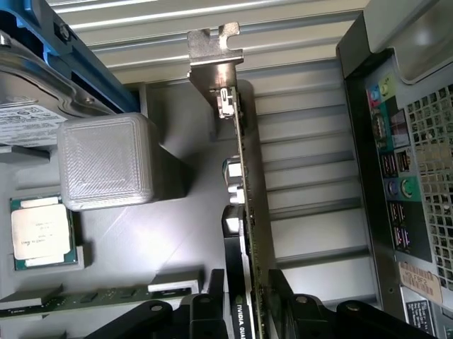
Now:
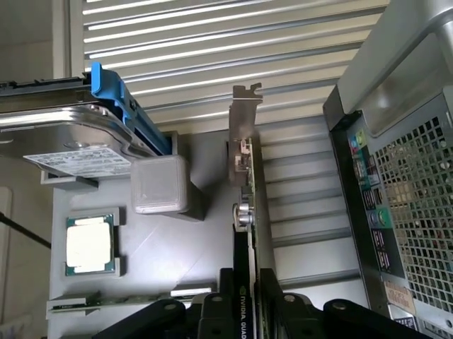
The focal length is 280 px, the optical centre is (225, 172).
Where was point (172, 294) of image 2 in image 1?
[151, 289]
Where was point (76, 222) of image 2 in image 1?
[23, 204]
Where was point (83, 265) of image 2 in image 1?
[36, 257]
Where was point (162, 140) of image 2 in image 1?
[123, 94]
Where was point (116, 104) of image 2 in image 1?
[20, 25]
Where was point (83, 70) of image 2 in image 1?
hidden
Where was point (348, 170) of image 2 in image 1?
[365, 129]
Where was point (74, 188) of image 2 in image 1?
[15, 160]
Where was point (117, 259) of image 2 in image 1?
[80, 248]
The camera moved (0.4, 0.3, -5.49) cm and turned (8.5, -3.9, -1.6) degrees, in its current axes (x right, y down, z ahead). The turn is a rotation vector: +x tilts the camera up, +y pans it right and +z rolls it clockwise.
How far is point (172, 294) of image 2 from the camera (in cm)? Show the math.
Match in image 1: (151, 289)
Lens distortion: small
Without the rotation = (151, 289) rotated by (-8.5, 3.9, 1.6) degrees = (162, 337)
Shift in y = 337 - 294 = 43 px
Pixels from centre = 337 - 172 = 165 px
Depth = (focal length * move down - pixels from centre * move ahead) / shift = (280 * 0.3 - 165 * (-5.49)) / 43 = (84 - (-905.85)) / 43 = 989.85 / 43 = 23.0 cm
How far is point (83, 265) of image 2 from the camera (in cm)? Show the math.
Match in image 1: (36, 257)
Lens distortion: small
Without the rotation = (36, 257) rotated by (-8.5, 3.9, 1.6) degrees = (50, 295)
Shift in x = 50 - 83 = -33 px
Pixels from centre = 50 - 225 = -175 px
Depth = (focal length * move right - pixels from centre * move ahead) / shift = (280 * 0.4 - (-175) * (-5.49)) / (-33) = (112 - 960.75) / (-33) = -848.75 / (-33) = 25.7 cm
